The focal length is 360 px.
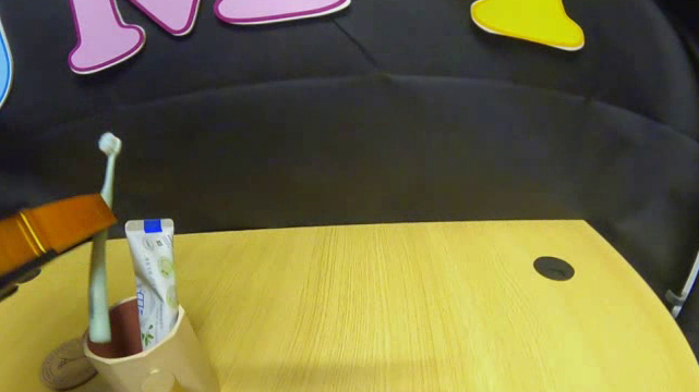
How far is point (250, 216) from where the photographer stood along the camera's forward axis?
1.700 feet

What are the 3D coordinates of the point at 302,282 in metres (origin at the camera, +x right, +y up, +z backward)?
(-0.051, -0.110, -0.378)

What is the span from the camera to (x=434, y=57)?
38.5cm

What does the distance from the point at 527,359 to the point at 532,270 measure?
15.9 centimetres

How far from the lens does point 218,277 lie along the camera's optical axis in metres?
0.400

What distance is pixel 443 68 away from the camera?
0.392 metres

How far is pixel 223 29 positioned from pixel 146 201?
33.3 centimetres

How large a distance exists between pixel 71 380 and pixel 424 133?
512mm

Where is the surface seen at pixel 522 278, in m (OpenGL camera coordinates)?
(0.205, -0.092, -0.359)

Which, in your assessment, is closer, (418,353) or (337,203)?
(418,353)

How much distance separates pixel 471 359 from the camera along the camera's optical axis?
24.9cm

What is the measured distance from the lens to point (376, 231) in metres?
0.501

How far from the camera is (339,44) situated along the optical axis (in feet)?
1.226

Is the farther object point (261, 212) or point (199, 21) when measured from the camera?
point (261, 212)

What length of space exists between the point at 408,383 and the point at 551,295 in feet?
0.676

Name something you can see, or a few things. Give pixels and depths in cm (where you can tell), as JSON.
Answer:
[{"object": "toothpaste", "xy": [155, 281], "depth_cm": 16.2}, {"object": "round coaster", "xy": [69, 366], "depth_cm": 22.7}, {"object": "wooden desktop", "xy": [426, 330], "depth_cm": 28.9}, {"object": "toothbrush", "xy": [101, 254]}, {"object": "cup", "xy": [158, 374], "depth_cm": 13.9}]

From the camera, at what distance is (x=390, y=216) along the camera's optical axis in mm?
517

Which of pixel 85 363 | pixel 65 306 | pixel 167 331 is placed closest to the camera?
pixel 167 331
